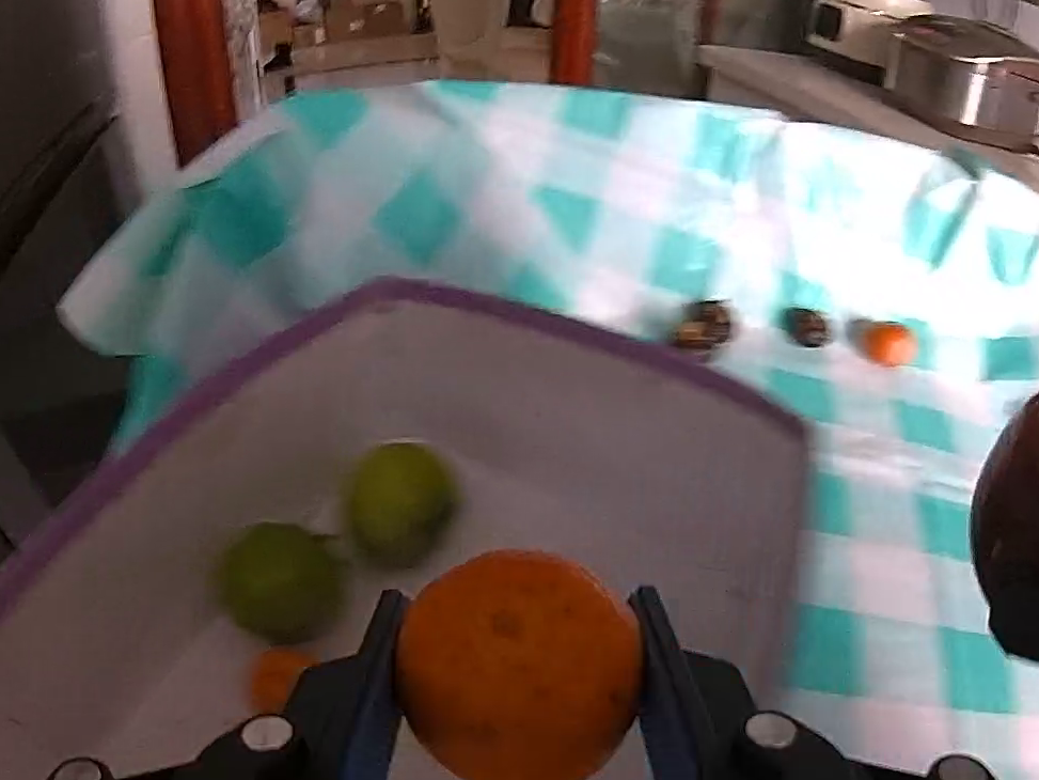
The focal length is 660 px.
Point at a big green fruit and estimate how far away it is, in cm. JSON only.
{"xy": [279, 575], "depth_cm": 29.0}
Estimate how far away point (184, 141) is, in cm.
96.8
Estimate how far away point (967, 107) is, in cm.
78.8
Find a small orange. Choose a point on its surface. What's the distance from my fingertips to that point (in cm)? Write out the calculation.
Where the fingertips would meet: pixel (520, 621), depth ~ 13.1 cm
Small orange: pixel (516, 652), depth ~ 9.3 cm
Ahead = object depth - fingertip depth = 9.3 - 13.1 = -3.8 cm
Right of the fingertips ~ -0.1 cm
Down from the fingertips ~ -0.5 cm
Total distance = sqrt(ahead**2 + right**2 + down**2) = sqrt((-3.8)**2 + (-0.1)**2 + (-0.5)**2) = 3.8 cm
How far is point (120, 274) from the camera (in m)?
0.303
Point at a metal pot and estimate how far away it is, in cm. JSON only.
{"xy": [979, 83], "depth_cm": 74.7}
